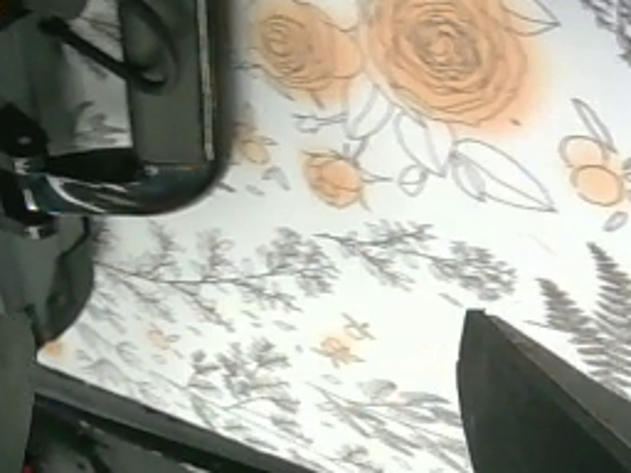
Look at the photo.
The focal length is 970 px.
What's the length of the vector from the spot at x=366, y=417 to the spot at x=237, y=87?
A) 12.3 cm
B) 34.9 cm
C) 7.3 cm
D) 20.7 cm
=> A) 12.3 cm
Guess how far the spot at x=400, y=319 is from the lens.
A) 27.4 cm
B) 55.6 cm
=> A) 27.4 cm
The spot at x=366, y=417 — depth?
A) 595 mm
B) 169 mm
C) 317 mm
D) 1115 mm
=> C) 317 mm
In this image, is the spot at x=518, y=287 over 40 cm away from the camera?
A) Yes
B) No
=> B) No
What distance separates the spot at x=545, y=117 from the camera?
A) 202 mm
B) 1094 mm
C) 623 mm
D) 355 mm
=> A) 202 mm
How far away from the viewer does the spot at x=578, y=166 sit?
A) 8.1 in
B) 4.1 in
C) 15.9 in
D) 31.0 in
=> A) 8.1 in
